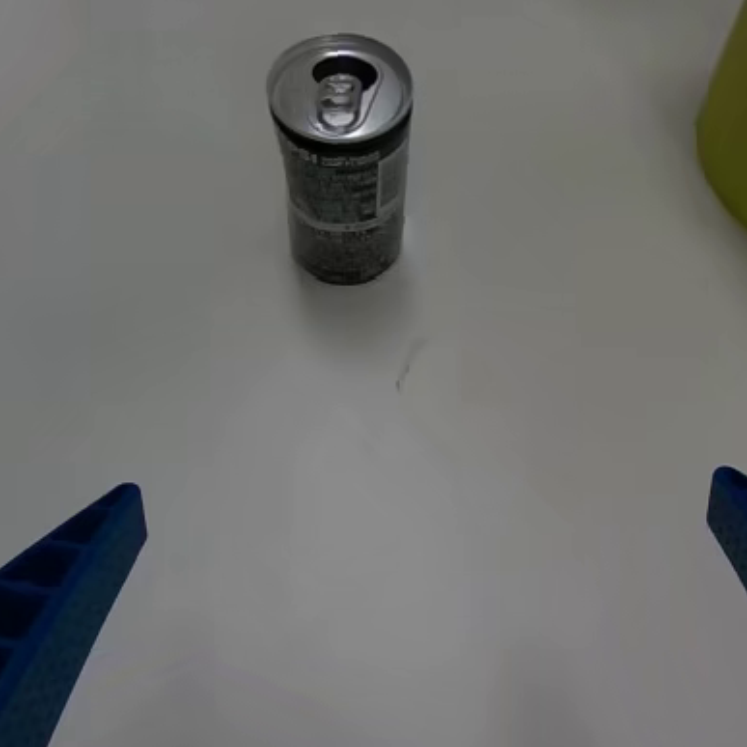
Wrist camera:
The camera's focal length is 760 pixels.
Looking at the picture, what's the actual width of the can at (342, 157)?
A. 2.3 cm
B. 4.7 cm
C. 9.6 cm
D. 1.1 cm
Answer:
B.
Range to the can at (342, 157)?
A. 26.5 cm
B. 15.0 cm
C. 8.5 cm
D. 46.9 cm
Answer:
A.
